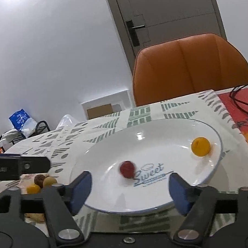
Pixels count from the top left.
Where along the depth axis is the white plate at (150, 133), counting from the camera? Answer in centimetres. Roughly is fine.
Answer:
about 34 centimetres
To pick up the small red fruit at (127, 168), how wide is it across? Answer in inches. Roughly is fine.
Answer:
about 1 inch
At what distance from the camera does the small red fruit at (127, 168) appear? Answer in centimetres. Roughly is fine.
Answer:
about 28 centimetres
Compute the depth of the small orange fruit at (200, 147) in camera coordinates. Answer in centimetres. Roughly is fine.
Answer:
about 25 centimetres
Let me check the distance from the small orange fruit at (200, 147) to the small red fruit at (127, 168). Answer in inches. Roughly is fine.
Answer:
about 4 inches
